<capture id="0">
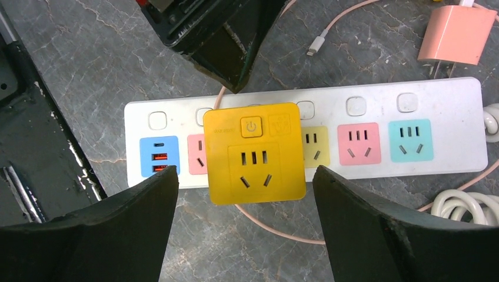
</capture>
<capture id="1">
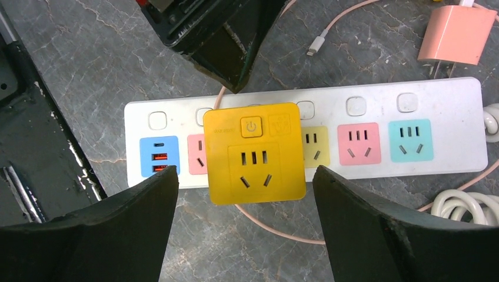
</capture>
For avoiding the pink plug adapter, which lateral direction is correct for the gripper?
Left.

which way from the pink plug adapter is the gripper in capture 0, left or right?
Left.

